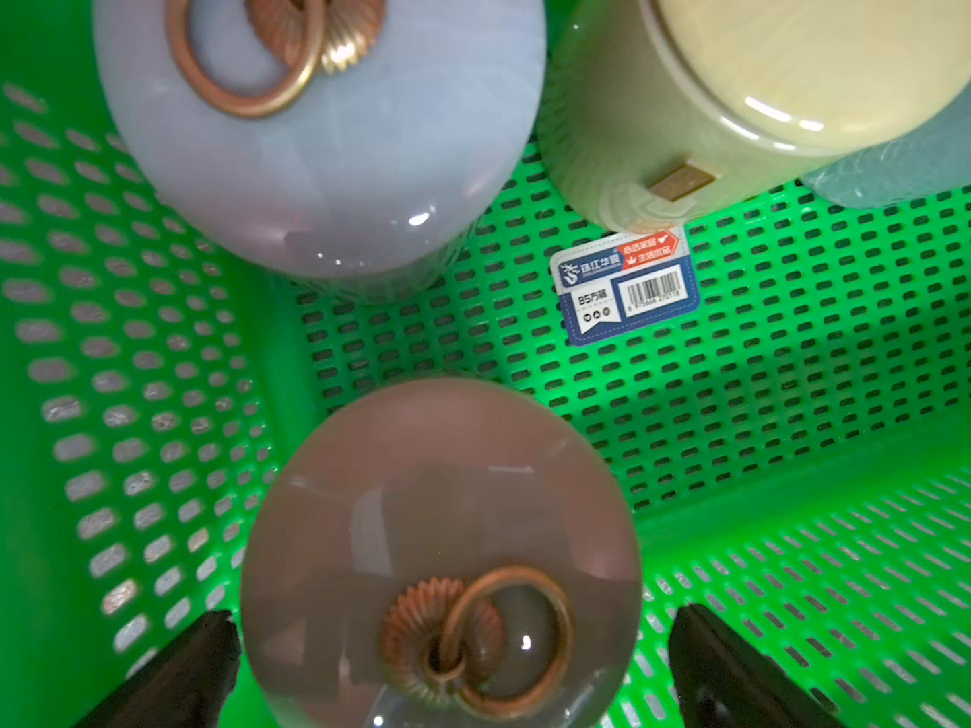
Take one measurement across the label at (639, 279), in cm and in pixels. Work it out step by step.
Physical size: about 5.4 cm
Opposite edges: (559, 301), (691, 265)
Size in the image = sqrt((691 - 559)^2 + (301 - 265)^2) = 137 px
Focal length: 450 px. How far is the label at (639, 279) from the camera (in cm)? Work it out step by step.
Depth = focal length * physical size / size in the image = 450 * 5.4 / 137 = 17.7 cm
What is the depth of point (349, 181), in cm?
7.8
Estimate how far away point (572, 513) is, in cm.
8.3
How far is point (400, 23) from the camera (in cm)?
7.3
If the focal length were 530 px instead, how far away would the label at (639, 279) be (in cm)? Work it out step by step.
Depth = focal length * physical size / size in the image = 530 * 5.4 / 137 = 20.9 cm
